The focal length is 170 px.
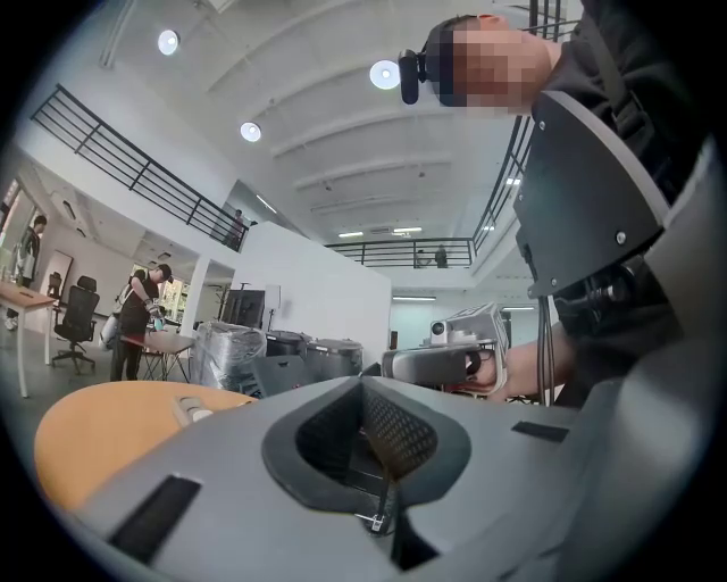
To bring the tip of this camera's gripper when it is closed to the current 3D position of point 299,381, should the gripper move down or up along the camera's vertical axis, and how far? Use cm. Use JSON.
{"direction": "down", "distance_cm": 90.8}

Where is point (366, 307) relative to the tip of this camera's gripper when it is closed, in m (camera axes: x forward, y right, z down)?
(3.295, 0.043, 0.365)

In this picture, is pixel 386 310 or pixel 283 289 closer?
pixel 386 310

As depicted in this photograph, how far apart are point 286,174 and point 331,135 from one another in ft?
9.245

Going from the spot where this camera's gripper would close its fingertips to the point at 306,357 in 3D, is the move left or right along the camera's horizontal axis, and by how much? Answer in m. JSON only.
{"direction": "left", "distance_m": 0.870}

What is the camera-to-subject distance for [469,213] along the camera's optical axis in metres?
6.895

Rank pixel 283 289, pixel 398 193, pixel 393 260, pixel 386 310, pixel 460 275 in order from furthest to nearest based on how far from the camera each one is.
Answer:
pixel 398 193, pixel 393 260, pixel 460 275, pixel 283 289, pixel 386 310

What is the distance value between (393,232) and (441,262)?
4.347 metres

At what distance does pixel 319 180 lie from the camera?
660.9 centimetres

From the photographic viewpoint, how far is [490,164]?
462.8 centimetres

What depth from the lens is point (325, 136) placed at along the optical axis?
4834 mm

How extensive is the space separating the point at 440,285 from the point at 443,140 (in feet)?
16.139

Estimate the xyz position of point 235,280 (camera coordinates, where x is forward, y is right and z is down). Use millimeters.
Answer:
(4878, -4222, -212)

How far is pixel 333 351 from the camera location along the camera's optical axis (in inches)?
86.17

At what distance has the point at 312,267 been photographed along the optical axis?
4.080 metres

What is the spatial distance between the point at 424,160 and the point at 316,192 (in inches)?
194.43

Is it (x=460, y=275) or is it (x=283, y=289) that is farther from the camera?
(x=460, y=275)

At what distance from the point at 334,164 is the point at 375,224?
3.923 m

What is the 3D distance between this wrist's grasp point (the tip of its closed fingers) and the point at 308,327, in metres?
3.818

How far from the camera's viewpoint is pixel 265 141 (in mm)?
4826

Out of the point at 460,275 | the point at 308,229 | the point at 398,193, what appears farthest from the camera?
the point at 308,229

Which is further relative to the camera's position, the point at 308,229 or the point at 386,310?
the point at 308,229

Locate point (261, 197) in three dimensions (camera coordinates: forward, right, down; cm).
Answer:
(605.8, -425.6, -374.1)

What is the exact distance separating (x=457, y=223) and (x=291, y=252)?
7.770 m

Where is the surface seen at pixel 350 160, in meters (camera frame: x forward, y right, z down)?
(5.731, -0.516, -4.865)

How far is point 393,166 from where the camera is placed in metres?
5.663

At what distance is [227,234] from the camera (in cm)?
494.4
